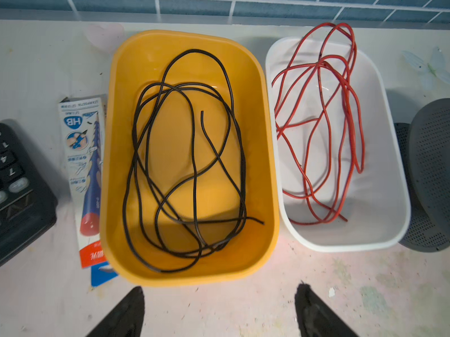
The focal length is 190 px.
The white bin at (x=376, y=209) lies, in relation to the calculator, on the right side of it in the image.
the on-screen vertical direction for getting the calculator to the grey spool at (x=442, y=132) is up
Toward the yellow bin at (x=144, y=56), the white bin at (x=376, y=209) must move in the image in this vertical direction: up.
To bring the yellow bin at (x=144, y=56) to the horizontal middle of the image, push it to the right.
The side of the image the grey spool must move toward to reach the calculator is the left.
